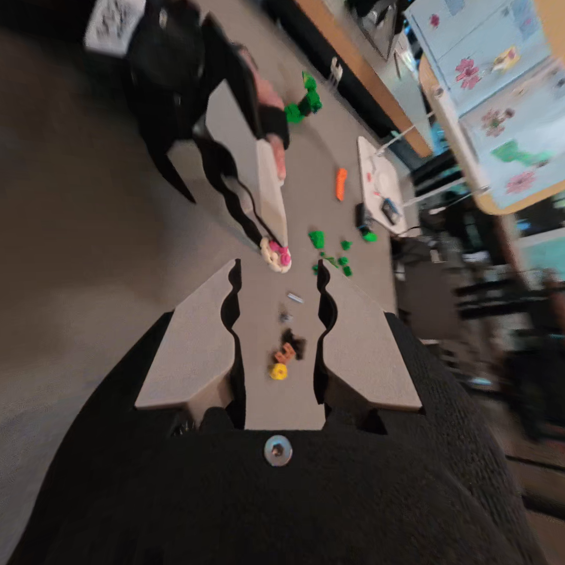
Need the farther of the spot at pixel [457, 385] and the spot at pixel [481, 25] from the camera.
the spot at pixel [481, 25]

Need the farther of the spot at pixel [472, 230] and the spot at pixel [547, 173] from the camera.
the spot at pixel [472, 230]

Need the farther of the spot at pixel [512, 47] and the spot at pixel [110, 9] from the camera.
the spot at pixel [512, 47]

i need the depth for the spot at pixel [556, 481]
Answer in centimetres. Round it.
about 249 cm

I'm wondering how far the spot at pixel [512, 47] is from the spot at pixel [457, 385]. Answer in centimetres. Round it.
about 58 cm

